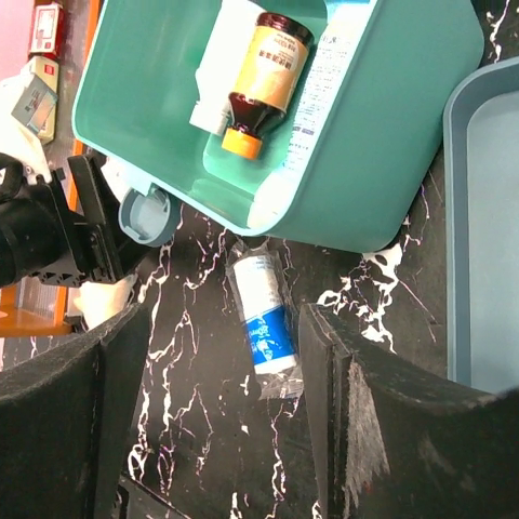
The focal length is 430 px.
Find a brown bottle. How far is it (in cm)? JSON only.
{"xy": [280, 45], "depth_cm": 29.1}
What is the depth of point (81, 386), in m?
0.083
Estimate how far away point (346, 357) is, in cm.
9.2
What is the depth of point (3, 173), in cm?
30.9
